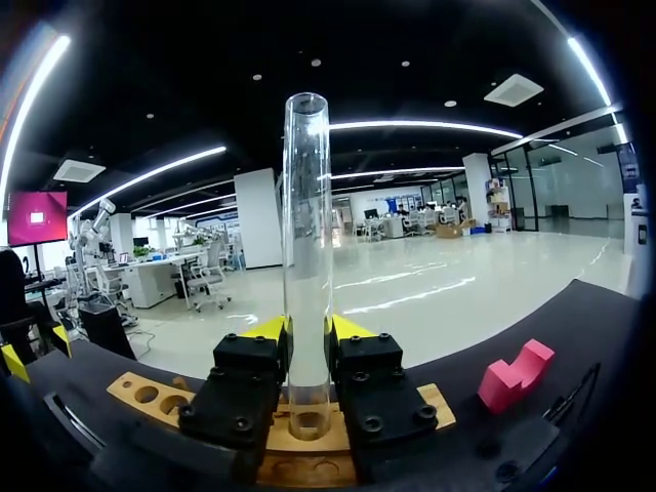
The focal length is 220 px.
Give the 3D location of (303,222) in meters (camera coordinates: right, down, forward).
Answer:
(-0.005, -0.007, 0.094)

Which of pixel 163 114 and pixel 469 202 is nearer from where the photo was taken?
pixel 163 114

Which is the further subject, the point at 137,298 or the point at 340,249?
the point at 340,249

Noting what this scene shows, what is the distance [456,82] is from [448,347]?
3.487 meters

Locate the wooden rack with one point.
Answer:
(142, 393)

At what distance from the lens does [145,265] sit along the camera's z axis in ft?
8.701

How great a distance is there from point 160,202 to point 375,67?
19.710 feet

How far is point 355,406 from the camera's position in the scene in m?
0.052

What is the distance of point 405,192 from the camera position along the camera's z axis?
17.417 feet

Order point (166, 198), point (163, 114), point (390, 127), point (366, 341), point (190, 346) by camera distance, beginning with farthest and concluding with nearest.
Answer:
point (166, 198) → point (390, 127) → point (163, 114) → point (190, 346) → point (366, 341)

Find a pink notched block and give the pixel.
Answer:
(515,375)

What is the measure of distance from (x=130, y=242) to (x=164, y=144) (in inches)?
161.23

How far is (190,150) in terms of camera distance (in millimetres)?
3180

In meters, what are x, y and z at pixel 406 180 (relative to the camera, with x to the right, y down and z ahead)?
(2.447, -1.539, 5.280)

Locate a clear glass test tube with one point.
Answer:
[305, 236]

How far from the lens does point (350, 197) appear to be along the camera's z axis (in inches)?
207.84

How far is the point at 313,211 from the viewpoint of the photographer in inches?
3.69

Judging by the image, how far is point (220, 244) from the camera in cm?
313.6

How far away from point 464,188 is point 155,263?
7.636 meters

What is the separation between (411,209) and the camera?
210.38 inches
